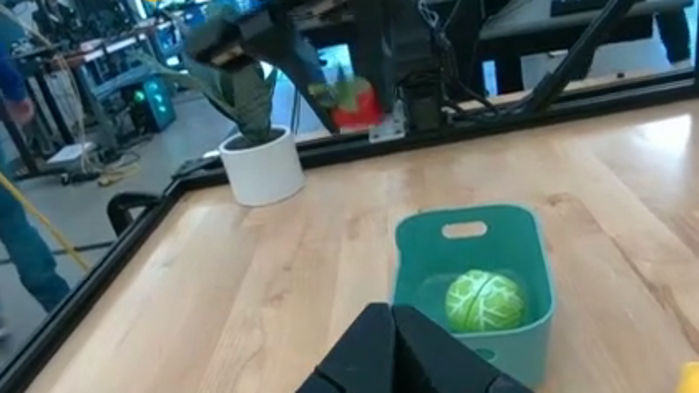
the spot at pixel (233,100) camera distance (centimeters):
63.6
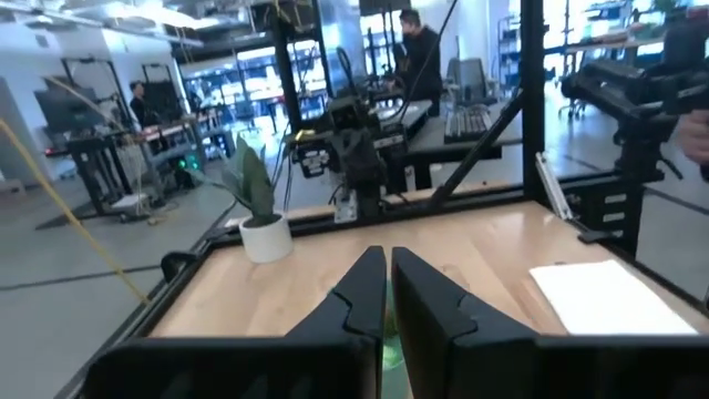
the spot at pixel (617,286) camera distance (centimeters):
45.9
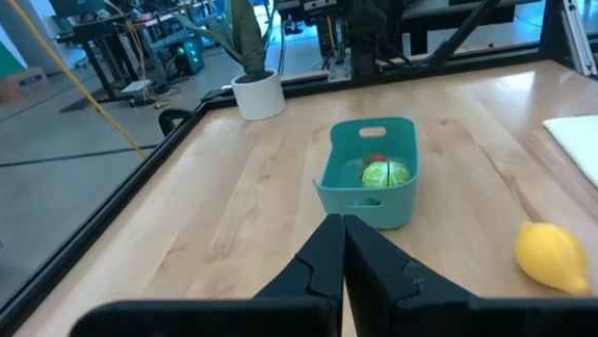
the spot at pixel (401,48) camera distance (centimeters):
101.8
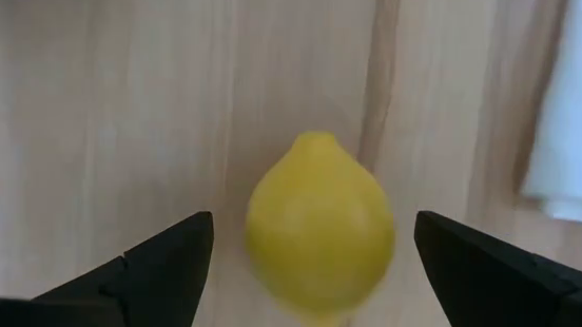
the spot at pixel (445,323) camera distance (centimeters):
13.5
